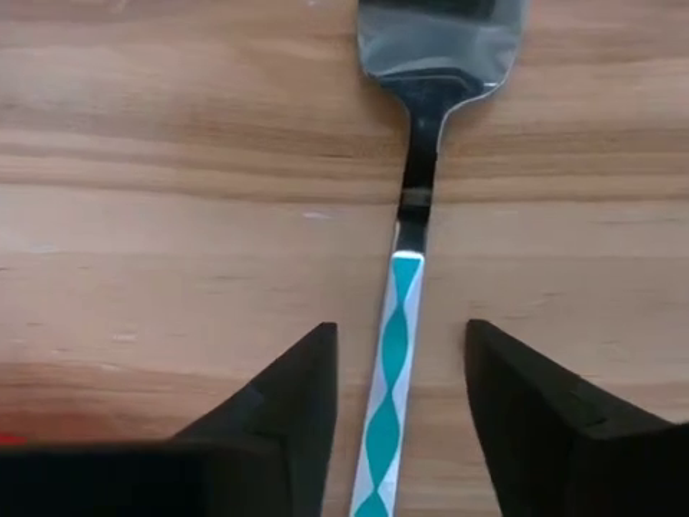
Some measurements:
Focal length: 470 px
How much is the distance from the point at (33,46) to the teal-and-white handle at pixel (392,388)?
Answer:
Straight-line distance, the point at (33,46) to the teal-and-white handle at pixel (392,388): 106mm.
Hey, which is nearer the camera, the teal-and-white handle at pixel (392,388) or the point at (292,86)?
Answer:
In the comparison between the teal-and-white handle at pixel (392,388) and the point at (292,86), the closer to the camera is the point at (292,86).
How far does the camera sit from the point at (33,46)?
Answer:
The distance from the camera to the point at (33,46) is 92mm.
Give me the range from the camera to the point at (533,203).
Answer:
The camera is separated from the point at (533,203) by 92mm.
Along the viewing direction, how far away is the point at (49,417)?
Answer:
The distance between the camera and the point at (49,417) comes out to 141mm.
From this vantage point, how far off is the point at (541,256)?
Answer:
From the viewpoint of this photo, the point at (541,256) is 97mm away.
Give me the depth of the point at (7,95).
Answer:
The point at (7,95) appears at a camera distance of 97mm.
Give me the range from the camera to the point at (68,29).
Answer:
From the viewpoint of this photo, the point at (68,29) is 89mm away.
